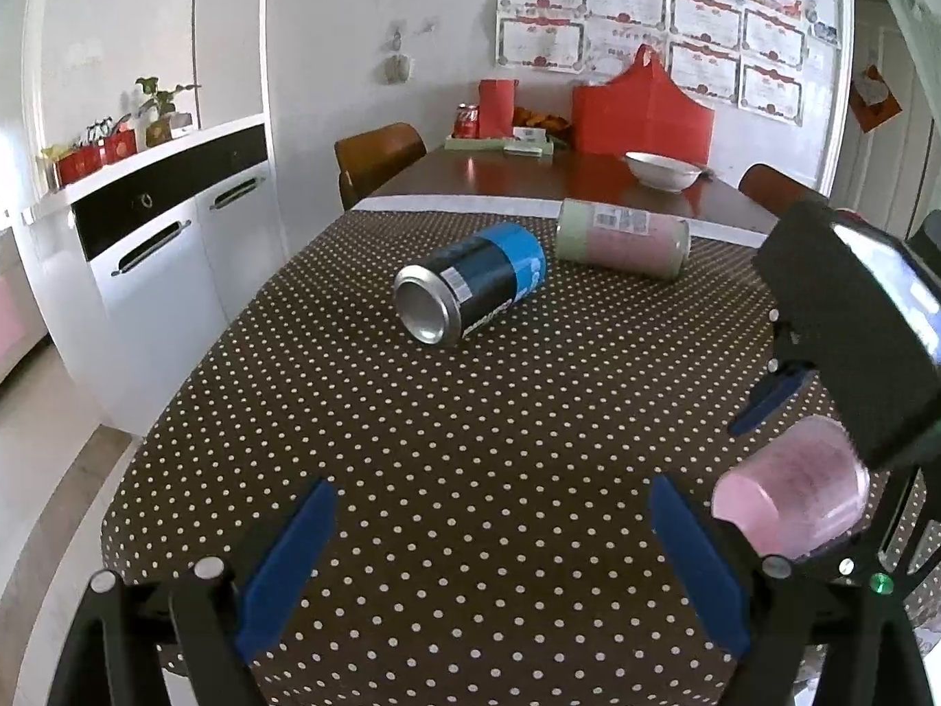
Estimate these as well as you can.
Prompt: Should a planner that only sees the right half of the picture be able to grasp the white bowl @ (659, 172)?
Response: Yes.

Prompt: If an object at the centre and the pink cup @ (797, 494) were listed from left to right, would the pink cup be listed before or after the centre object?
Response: After.

